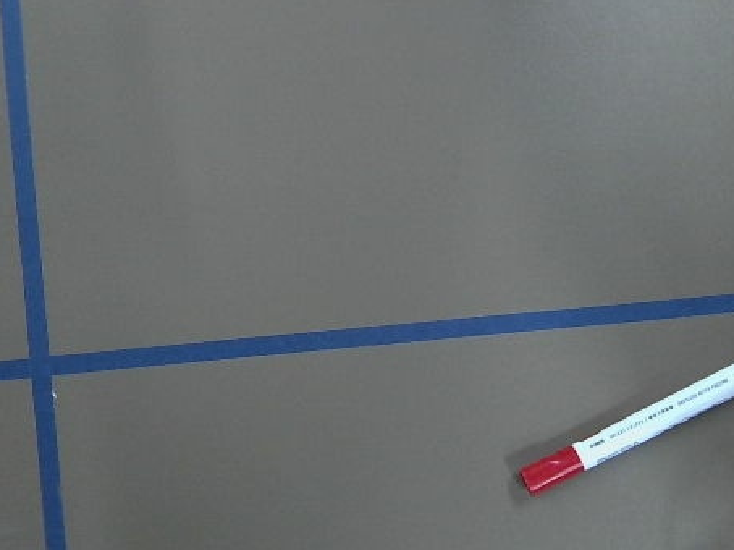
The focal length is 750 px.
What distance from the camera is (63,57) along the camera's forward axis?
15.86 inches

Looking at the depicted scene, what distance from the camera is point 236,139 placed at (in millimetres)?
401

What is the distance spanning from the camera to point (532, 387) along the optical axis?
0.395 meters

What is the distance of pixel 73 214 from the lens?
39.9cm

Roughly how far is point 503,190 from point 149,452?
0.758 ft

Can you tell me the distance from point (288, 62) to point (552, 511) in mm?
277

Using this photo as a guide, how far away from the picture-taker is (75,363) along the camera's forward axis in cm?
39.6

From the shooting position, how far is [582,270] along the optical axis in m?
0.398

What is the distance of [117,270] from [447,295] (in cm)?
17.2

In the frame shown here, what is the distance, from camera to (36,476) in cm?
39.3

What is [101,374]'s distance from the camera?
396 mm

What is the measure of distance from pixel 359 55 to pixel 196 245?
0.132 meters

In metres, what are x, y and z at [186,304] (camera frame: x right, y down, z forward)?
(-0.094, 0.016, 0.397)

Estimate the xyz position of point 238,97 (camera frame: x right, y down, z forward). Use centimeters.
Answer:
(-6.7, -9.3, 40.2)

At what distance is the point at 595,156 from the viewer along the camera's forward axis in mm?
401

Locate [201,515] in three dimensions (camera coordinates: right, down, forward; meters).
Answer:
(-0.086, 0.125, 0.392)

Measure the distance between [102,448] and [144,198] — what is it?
0.432 feet

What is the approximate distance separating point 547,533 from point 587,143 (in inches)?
8.28
